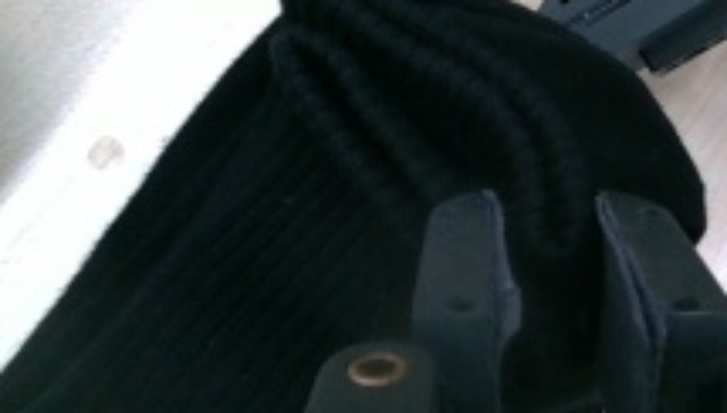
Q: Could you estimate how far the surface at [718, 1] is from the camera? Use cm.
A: 12.6 cm
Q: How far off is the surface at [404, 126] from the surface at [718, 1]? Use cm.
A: 6.4 cm
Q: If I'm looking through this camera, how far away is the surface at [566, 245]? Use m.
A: 0.097 m
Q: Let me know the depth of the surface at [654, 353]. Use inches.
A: 2.8 in
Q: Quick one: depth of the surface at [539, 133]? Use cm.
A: 10.5 cm
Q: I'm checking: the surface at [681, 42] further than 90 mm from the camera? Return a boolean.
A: true
